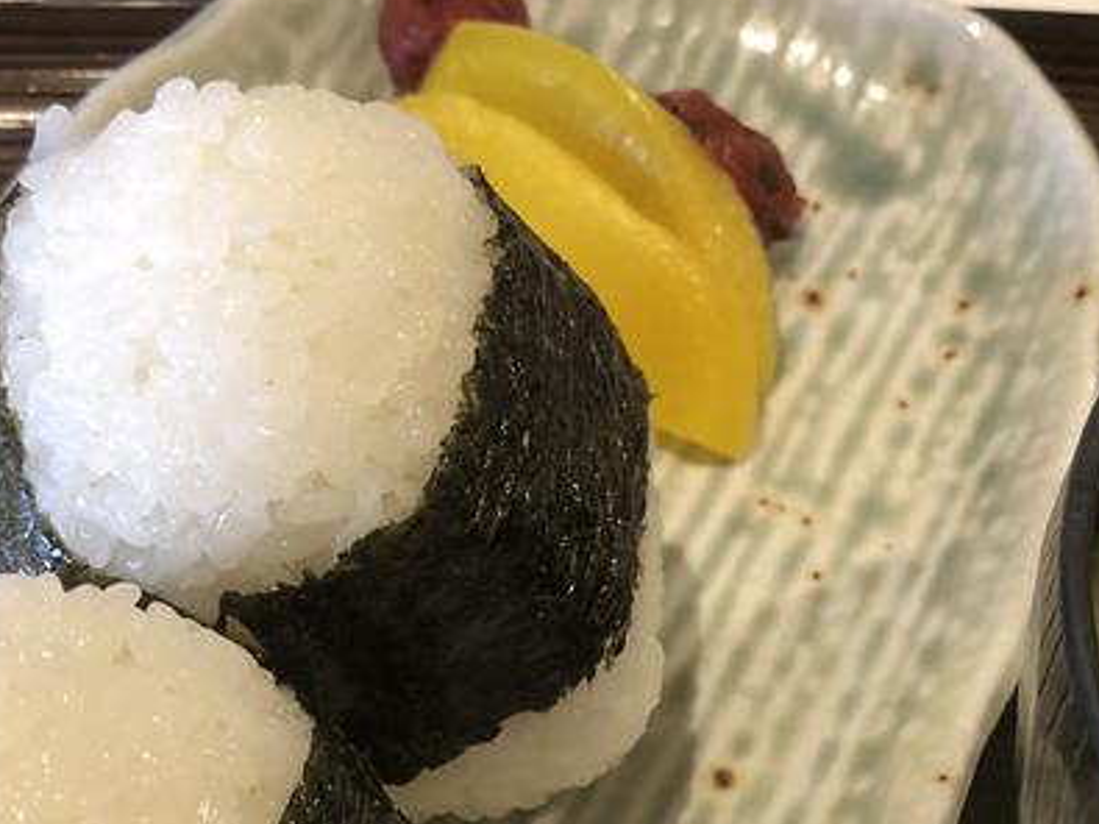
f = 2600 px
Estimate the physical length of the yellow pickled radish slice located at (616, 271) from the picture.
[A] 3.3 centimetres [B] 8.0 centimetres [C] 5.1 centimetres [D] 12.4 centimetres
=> [C] 5.1 centimetres
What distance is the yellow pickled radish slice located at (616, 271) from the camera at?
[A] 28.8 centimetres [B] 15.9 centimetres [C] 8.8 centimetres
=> [A] 28.8 centimetres
